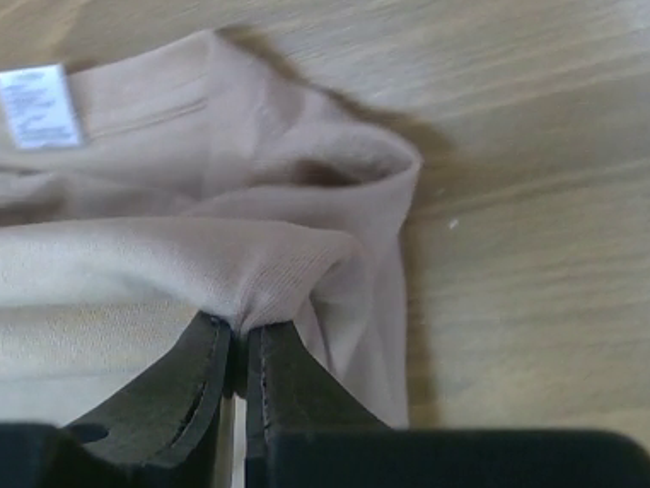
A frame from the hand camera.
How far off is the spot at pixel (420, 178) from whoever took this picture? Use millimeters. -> From the viewpoint of this photo, the spot at pixel (420, 178) is 214mm away.
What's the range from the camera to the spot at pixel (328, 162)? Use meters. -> The distance from the camera to the spot at pixel (328, 162) is 0.210m.
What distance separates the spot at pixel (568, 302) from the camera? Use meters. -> Seen from the camera, the spot at pixel (568, 302) lies at a depth of 0.210m.
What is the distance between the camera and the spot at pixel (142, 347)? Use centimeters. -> The camera is separated from the spot at pixel (142, 347) by 15.7cm.
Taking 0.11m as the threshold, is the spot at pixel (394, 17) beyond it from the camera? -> Yes
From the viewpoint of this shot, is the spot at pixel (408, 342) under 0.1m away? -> No
